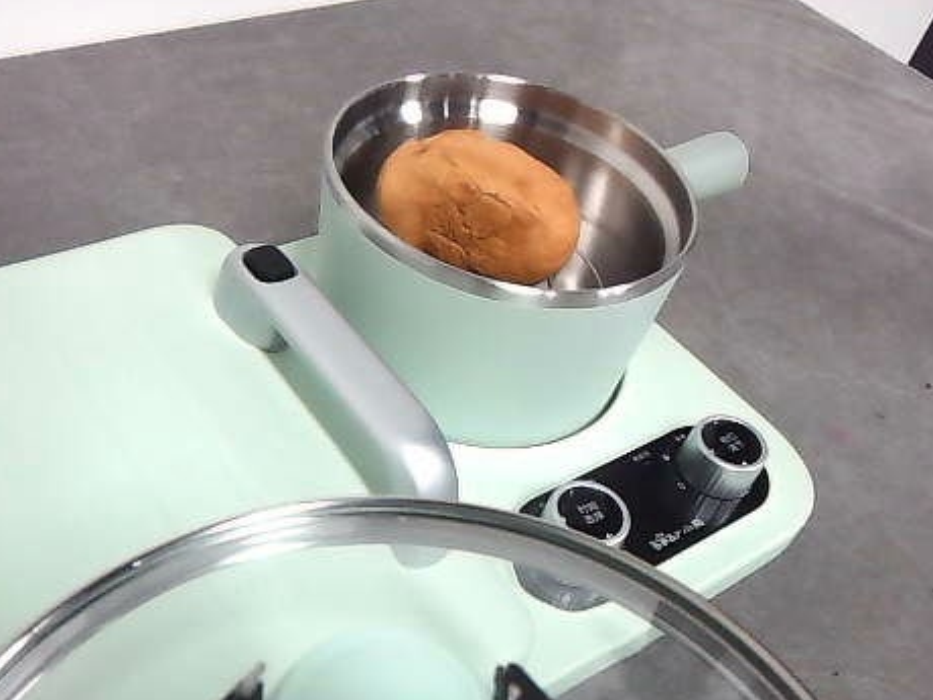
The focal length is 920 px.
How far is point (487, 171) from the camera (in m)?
0.377
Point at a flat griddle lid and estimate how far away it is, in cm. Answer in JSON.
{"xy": [43, 390], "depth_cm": 34.1}
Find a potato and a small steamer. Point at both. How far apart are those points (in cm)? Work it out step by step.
Potato: pixel (477, 203), depth ≈ 37.3 cm
Small steamer: pixel (497, 339), depth ≈ 35.0 cm
Offset in the image plane ≈ 5.9 cm
Depth offset = 37.3 − 35.0 = 2.3 cm
Distance = √(offset in the image plane² + depth offset²) = √(5.9² + 2.3²) = 6.3 cm
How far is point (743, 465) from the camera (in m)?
0.388
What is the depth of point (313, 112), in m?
0.654
